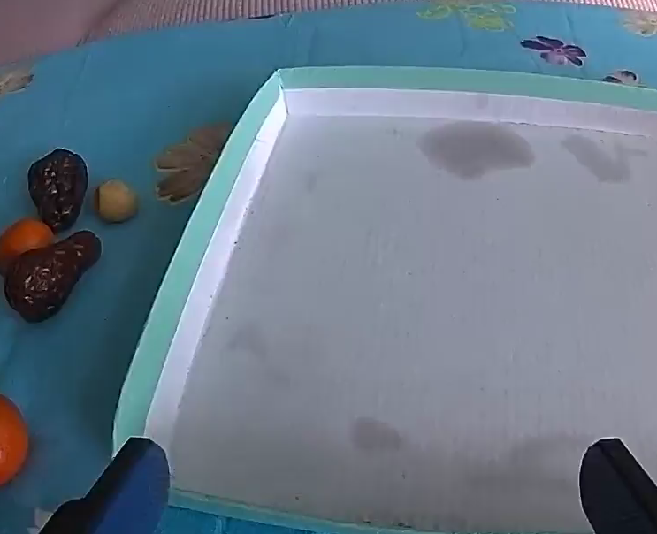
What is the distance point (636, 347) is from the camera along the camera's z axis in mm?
188

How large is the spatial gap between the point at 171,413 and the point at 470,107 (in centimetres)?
22.1

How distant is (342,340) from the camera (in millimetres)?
209

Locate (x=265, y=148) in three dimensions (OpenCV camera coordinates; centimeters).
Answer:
(-3.4, -6.4, 28.7)

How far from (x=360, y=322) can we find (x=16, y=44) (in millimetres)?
615

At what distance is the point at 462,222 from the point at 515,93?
94mm

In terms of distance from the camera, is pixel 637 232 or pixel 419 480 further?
pixel 637 232

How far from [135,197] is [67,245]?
0.162ft

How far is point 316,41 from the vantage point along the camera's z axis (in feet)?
1.27

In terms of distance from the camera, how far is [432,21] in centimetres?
39.2

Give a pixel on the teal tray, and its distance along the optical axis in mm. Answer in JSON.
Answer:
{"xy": [214, 216], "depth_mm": 234}

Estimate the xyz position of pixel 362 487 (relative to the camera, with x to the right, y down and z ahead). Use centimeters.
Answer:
(1.1, 7.3, 17.0)

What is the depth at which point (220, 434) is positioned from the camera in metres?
0.19

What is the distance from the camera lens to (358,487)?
17.0 centimetres

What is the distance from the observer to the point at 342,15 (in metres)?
0.42

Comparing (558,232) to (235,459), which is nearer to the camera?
(235,459)

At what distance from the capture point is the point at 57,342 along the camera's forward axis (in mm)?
228

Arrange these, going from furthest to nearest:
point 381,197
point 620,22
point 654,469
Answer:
point 620,22, point 381,197, point 654,469
